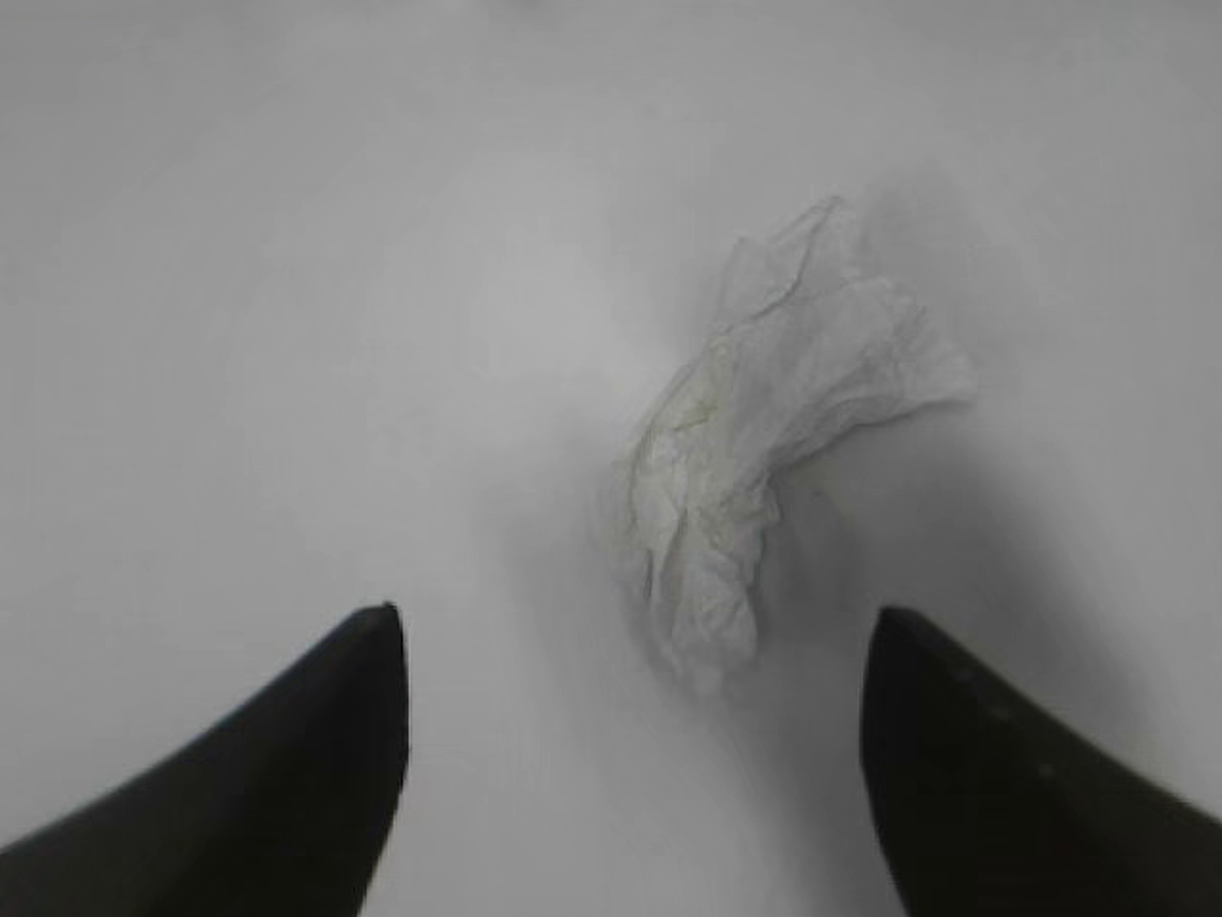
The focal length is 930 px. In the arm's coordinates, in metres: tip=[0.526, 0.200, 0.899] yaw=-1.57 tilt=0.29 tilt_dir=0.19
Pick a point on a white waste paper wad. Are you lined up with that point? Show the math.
White waste paper wad: pixel (816, 352)
Going straight down, the gripper lands at: (654, 516)
Offset right in the image ≈ 0.040 m
Offset up in the image ≈ 0.043 m
Image right, in the arm's axes = (cos(yaw), sin(yaw)) = (cos(-1.57), sin(-1.57)) = (0.001, -1.000)
Image up, in the arm's axes = (-sin(yaw), cos(yaw)) = (1.000, 0.001)
Move = offset right × image right + offset up × image up = 0.040 × (0.001, -1.000) + 0.043 × (1.000, 0.001) = (0.043, -0.040) m
Goal = tip + move = (0.526, 0.200) + (0.043, -0.040) = (0.569, 0.160) m
Length of the move = √(0.043² + (-0.040)²) = 0.059 m
Lined up (within 0.02 m)? 0.059 ≥ 0.02, so no
